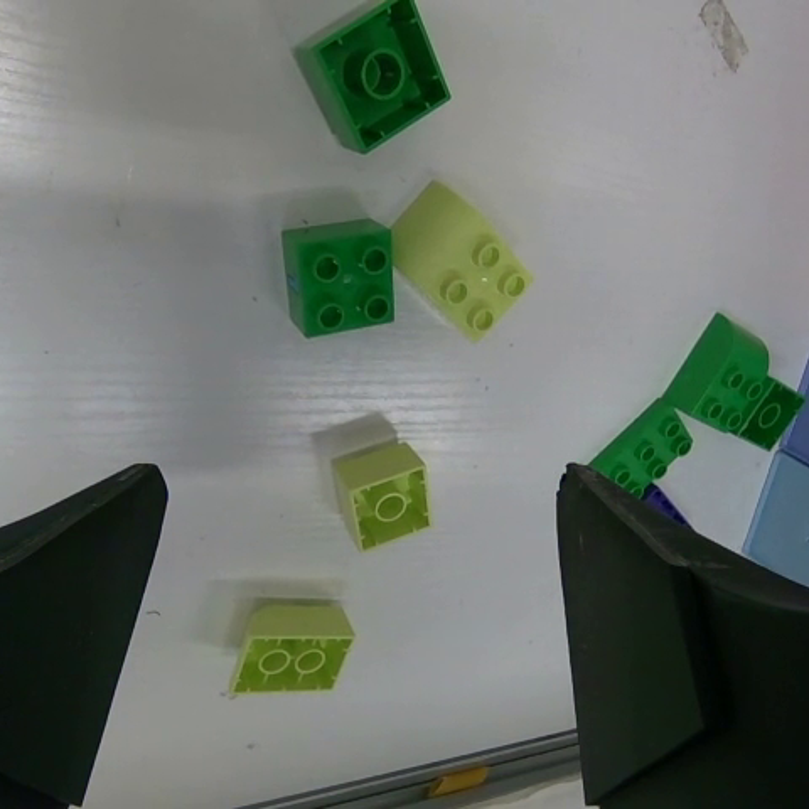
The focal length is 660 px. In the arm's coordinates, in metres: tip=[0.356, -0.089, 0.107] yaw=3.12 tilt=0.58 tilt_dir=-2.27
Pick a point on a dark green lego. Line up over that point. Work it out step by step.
Dark green lego: at (373, 75)
Where the gripper would land: (245, 350)
Gap right in the picture ≈ 0.038 m
Gap up in the picture ≈ 0.085 m
Picture right, in the arm's axes = (cos(yaw), sin(yaw)) = (cos(3.12), sin(3.12)) = (-1.000, 0.022)
Picture up, in the arm's axes = (-sin(yaw), cos(yaw)) = (-0.022, -1.000)
Move = gap right · picture right + gap up · picture up = 0.038 · (-1.000, 0.022) + 0.085 · (-0.022, -1.000) = (-0.040, -0.084) m
Goal = tip + move = (0.356, -0.089) + (-0.040, -0.084) = (0.316, -0.173) m
Distance to move = √((-0.040)² + (-0.084)²) = 0.093 m
Lined up before moving (within 0.02 m)? 0.093 ≥ 0.02, so no
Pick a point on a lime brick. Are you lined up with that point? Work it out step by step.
Lime brick: at (452, 253)
Where the gripper would land: (245, 350)
Gap right in the picture ≈ 0.067 m
Gap up in the picture ≈ 0.031 m
Picture right, in the arm's axes = (cos(yaw), sin(yaw)) = (cos(3.12), sin(3.12)) = (-1.000, 0.022)
Picture up, in the arm's axes = (-sin(yaw), cos(yaw)) = (-0.022, -1.000)
Move = gap right · picture right + gap up · picture up = 0.067 · (-1.000, 0.022) + 0.031 · (-0.022, -1.000) = (-0.068, -0.030) m
Goal = tip + move = (0.356, -0.089) + (-0.068, -0.030) = (0.288, -0.119) m
Distance to move = √((-0.068)² + (-0.030)²) = 0.074 m
Lined up (within 0.02 m)? 0.074 ≥ 0.02, so no
